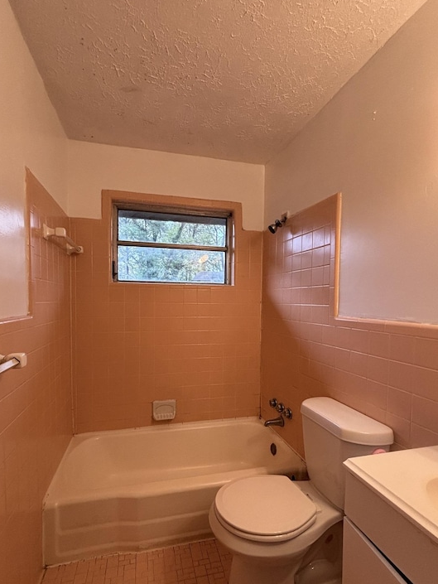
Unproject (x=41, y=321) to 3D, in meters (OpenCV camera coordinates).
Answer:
(-0.88, 0.15, 1.36)

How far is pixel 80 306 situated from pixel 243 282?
1.23 metres

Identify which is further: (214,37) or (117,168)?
(117,168)

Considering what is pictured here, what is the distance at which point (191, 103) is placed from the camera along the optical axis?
5.36 ft

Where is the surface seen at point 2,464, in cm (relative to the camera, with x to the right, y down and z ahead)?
(-73, 59, 88)

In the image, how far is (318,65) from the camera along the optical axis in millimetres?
1389

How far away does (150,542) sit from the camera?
1.39m

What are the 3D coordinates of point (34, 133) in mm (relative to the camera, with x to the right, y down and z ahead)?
(-838, -704, 1314)

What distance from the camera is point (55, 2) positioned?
108cm

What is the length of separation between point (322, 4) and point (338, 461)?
1725 mm

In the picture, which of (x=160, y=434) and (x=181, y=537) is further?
(x=160, y=434)

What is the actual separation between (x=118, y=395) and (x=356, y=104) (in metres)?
2.20

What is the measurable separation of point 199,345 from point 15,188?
150 cm

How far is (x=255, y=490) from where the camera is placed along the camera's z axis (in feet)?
4.06

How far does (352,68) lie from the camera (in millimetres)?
1405

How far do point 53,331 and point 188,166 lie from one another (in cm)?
150

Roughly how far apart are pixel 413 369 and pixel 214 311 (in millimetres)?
1392

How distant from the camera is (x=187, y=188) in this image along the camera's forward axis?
2197 millimetres

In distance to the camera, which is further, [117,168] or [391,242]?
[117,168]

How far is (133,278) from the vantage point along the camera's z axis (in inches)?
84.3

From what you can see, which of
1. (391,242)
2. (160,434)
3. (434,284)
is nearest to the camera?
(434,284)

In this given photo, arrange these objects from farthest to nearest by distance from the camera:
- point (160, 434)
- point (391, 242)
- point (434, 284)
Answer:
point (160, 434) > point (391, 242) > point (434, 284)

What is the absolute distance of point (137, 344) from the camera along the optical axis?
6.72 feet
